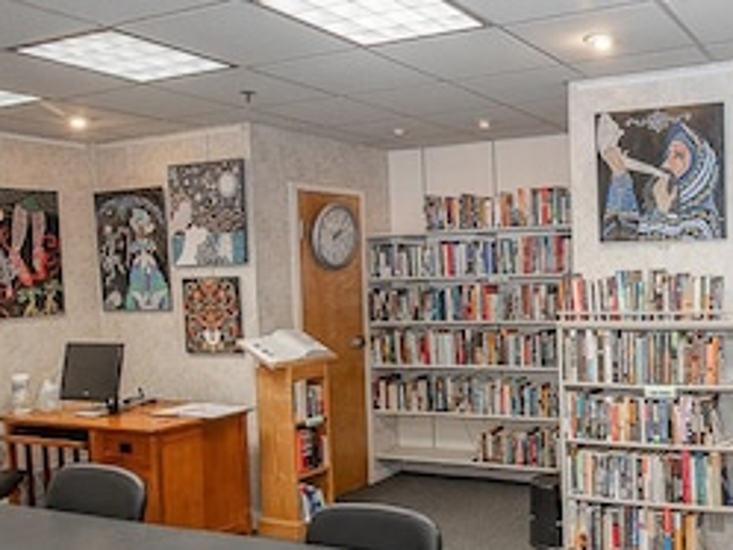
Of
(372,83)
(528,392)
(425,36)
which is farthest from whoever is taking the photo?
(528,392)

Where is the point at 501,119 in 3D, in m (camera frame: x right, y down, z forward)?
(1.00, -1.10, 4.95)

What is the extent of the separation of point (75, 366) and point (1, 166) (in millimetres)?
1476

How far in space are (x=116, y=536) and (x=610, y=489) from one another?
7.74 ft

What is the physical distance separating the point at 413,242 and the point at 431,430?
161 cm

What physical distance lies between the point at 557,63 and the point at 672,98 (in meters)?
0.68

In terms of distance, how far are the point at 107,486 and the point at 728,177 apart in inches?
122

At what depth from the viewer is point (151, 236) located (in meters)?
5.85

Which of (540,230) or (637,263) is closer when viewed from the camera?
(637,263)

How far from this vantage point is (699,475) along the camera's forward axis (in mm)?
3312

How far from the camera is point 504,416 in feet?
17.8

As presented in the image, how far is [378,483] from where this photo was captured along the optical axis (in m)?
6.03

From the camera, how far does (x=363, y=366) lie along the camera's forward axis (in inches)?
243

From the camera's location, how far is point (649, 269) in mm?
3685

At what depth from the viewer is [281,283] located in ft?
17.9

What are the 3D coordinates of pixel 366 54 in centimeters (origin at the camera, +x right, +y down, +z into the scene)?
(7, -105, 357)

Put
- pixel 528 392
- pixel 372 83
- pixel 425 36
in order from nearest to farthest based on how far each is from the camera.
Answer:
pixel 425 36 → pixel 372 83 → pixel 528 392

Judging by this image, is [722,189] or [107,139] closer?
[722,189]

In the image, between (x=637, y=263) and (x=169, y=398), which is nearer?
(x=637, y=263)

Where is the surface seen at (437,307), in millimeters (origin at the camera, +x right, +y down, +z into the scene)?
(648, 270, 5841)

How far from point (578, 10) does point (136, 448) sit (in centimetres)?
363

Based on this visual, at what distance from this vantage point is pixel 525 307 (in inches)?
212

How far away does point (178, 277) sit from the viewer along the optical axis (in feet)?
18.8
